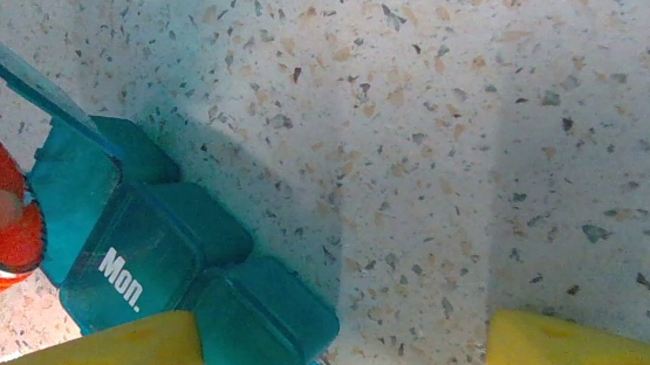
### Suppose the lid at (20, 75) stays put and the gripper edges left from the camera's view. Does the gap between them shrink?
yes

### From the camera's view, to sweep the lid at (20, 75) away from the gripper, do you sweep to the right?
no

